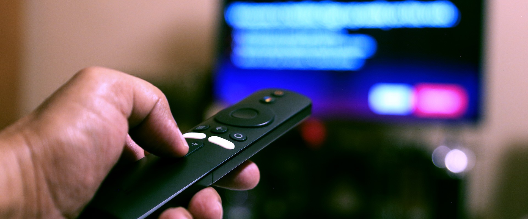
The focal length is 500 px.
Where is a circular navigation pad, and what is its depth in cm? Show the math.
Pixel: (246, 115)
Opposite edges: (214, 117), (274, 115)
Size in pixels = √((274 - 214)² + (117 - 115)²) = 60 px
True size ≈ 2.8 cm
Depth = focal length · true size / size in pixels = 500 · 2.8 / 60 = 23.3 cm
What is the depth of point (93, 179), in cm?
19.1
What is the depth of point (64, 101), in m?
0.182
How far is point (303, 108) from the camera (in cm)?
23.8
